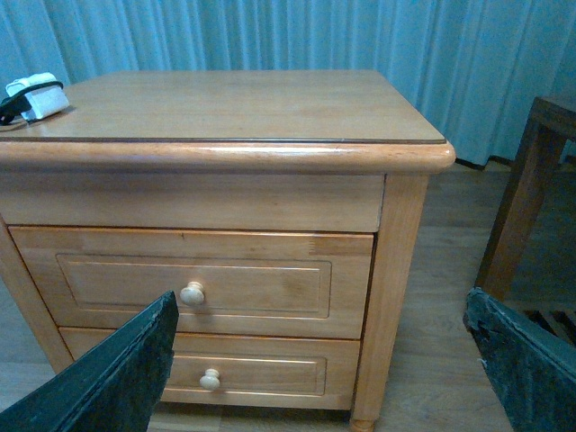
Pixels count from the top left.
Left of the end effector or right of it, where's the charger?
Left.
